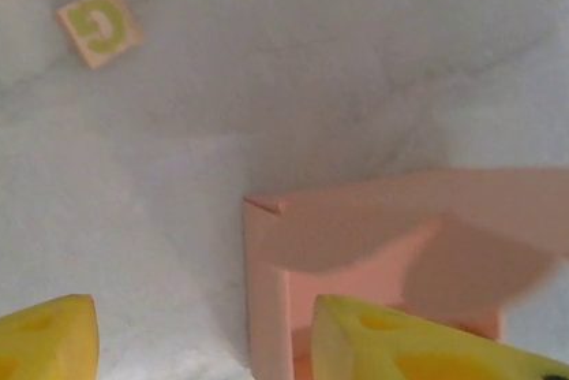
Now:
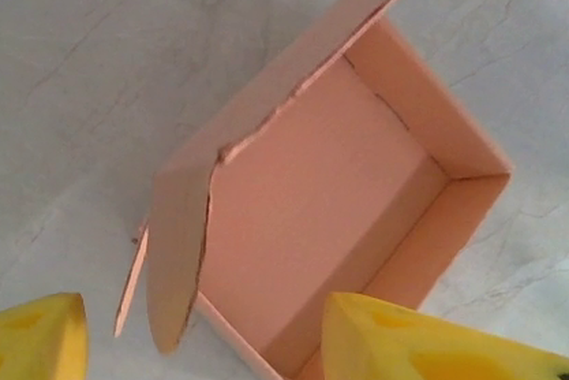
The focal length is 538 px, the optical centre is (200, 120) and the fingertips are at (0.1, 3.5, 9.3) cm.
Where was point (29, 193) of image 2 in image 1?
[205, 118]
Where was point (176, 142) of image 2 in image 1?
[312, 158]
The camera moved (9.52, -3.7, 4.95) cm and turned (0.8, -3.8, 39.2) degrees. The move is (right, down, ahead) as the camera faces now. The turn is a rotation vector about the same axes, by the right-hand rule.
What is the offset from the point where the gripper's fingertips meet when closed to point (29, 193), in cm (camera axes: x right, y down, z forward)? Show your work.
In image 1: (205, 118)
Lens distortion: small
Corrected for the turn = (205, 118) rotated by (-0.8, 3.8, -39.2) degrees = (238, 110)
Disparity in x = 238 - 29 = 209 px
Pixels from centre = 238 - 200 = 38 px
Depth = (focal length × move right - pixels from centre × move ahead) / disparity = (538 × 9.52 - 38 × 4.95) / 209 = (5121.76 - 188.1) / 209 = 4933.66 / 209 = 23.6 cm
Right of the camera = (x - centre x) × depth / focal length = (29 - 200) × 23.6 / 538 = -7.5 cm
Down from the camera = (y - centre y) × depth / focal length = (193 - 120) × 23.6 / 538 = 3.2 cm
Offset = (right, down, depth) - fingertips = (-7.5, 3.2, 23.6) - (0.1, 3.5, 9.3) = (-7.6, -0.3, 14.3) cm
Between the fingers? no
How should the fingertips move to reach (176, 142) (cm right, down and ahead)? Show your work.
In image 1: (312, 158)
Lens distortion: small
Corrected for the turn = (312, 158) rotated by (-0.8, 3.8, -39.2) degrees = (348, 73)
Disparity in x = 348 - 176 = 172 px
Pixels from centre = 348 - 200 = 148 px
Depth = (focal length × move right - pixels from centre × move ahead) / disparity = (538 × 9.52 - 148 × 4.95) / 172 = (5121.76 - 732.6) / 172 = 4389.16 / 172 = 25.5 cm
Right of the camera = (x - centre x) × depth / focal length = (176 - 200) × 25.5 / 538 = -1.1 cm
Down from the camera = (y - centre y) × depth / focal length = (142 - 120) × 25.5 / 538 = 1.0 cm
Offset = (right, down, depth) - fingertips = (-1.1, 1.0, 25.5) - (0.1, 3.5, 9.3) = (-1.2, -2.5, 16.2) cm
Between the fingers? no
